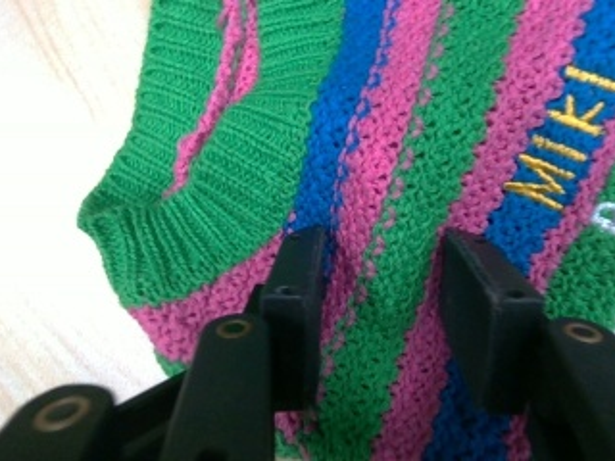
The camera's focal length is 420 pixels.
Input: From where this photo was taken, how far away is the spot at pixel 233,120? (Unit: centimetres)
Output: 9 cm
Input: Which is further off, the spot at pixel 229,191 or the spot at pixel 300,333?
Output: the spot at pixel 229,191
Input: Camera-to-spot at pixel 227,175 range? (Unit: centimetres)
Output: 9 cm
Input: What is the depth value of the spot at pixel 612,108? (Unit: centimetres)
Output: 8 cm
